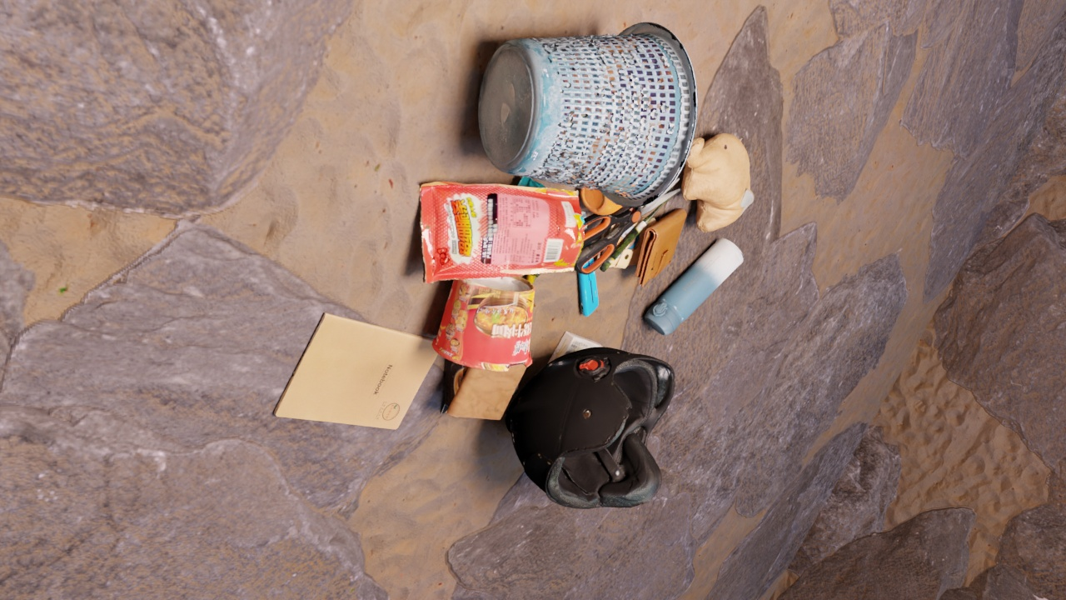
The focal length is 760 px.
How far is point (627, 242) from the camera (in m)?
1.240
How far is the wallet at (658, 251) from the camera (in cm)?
128.5
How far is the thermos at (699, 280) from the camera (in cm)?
142.0
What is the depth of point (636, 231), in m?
1.221
